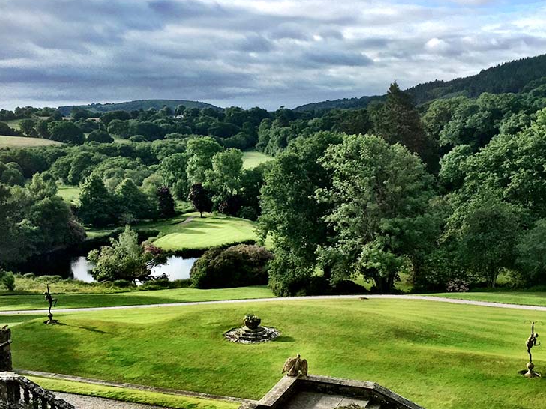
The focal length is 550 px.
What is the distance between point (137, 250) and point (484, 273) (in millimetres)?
36119

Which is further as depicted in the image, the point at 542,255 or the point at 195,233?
the point at 195,233

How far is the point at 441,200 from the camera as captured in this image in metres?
51.3

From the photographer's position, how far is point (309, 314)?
27.7 metres

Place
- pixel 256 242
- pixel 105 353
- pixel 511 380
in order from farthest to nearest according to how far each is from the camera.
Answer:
pixel 256 242
pixel 105 353
pixel 511 380

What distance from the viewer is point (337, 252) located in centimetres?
4265

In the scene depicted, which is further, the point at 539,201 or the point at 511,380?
the point at 539,201

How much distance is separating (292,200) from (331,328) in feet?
72.1

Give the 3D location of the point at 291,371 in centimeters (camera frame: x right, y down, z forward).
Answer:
(64, 586, 1909)

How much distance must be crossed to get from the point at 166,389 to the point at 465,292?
27.4 meters

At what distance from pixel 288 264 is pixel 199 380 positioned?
27.9 m

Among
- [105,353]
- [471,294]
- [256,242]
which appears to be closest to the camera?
[105,353]

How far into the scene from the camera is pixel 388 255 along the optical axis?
40.4 metres

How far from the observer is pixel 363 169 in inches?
1702

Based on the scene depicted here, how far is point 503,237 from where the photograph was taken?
4310 centimetres

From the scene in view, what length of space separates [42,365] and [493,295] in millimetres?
27990

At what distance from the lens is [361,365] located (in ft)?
71.1

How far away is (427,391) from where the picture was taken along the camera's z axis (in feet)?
63.9

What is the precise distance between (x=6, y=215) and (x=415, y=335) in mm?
55242

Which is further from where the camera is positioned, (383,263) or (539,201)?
(539,201)

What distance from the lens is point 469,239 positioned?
43550 mm

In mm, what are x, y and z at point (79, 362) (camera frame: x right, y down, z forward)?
(-8052, 6558, 22318)

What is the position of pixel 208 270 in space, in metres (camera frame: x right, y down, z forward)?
(-6.05, 6.19, 51.32)
